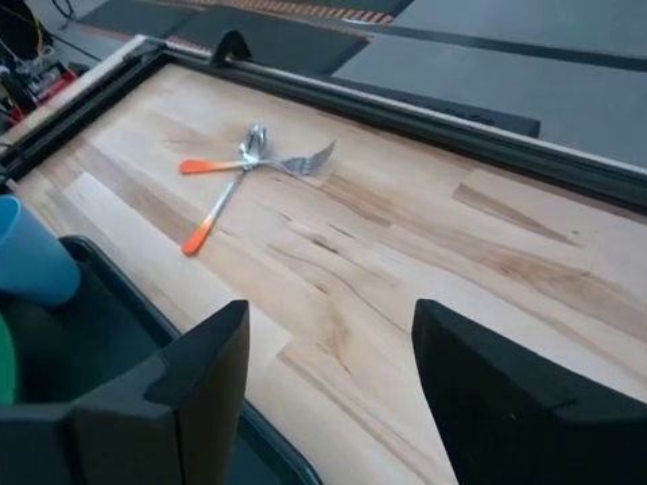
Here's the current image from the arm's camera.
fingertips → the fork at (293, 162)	379 millimeters
